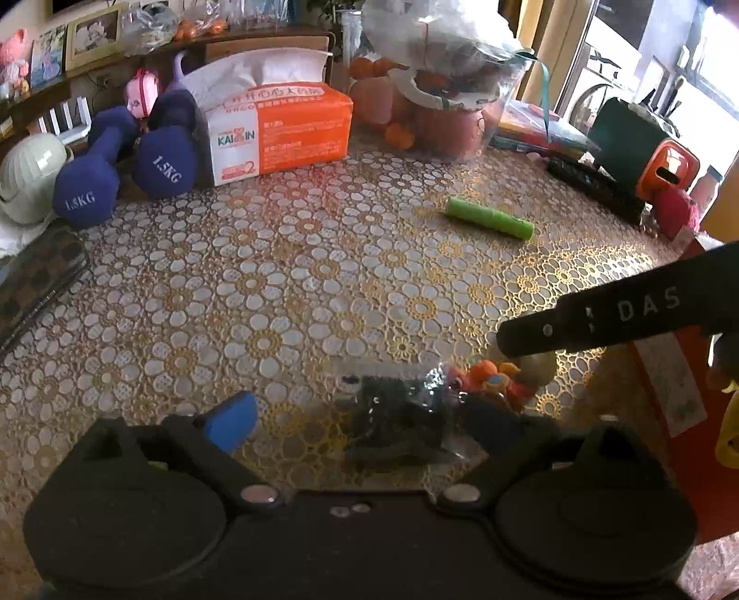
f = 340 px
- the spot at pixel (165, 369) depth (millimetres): 165
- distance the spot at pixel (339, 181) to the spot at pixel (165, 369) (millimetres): 214
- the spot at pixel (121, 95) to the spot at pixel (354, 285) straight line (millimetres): 1713
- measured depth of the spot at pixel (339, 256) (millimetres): 233
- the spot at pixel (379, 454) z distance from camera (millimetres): 141
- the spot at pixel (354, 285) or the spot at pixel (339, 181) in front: spot at pixel (354, 285)
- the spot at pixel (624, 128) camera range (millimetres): 360
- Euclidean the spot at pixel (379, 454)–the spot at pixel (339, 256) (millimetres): 138
